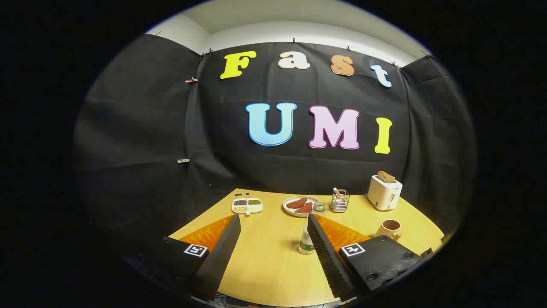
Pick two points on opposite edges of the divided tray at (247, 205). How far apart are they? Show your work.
Real size ≈ 15.4 cm
Edge pixels: (231, 206), (263, 206)
Apparent size = 263 - 231 = 32 px
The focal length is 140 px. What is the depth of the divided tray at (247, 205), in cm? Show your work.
Distance = focal length × real size / apparent size = 140 × 15.4 / 32 = 67.4 cm
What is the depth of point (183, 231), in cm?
36.0
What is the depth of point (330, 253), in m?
0.070
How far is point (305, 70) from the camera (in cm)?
79.3
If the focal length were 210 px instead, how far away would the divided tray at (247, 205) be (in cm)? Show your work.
Distance = focal length × real size / apparent size = 210 × 15.4 / 32 = 101.1 cm
